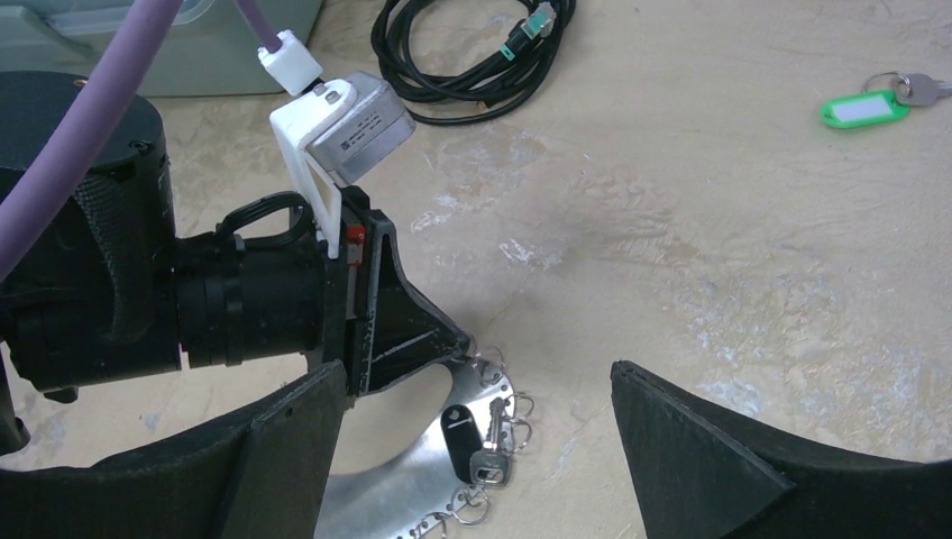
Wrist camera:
Query: Working up from the photo's lower edge, would the silver key at pixel <491, 463> be met later than the green-tagged key at pixel <863, 109>?
Result: No
Query: Passing an item from the spot of the silver key at pixel <491, 463> to the spot of the green-tagged key at pixel <863, 109>, which image direction does it move: right or left?
Result: Right
Query: If a robot correctly reported which side of the green-tagged key at pixel <863, 109> the silver key at pixel <491, 463> is on, what did it report, right or left?
Result: Left
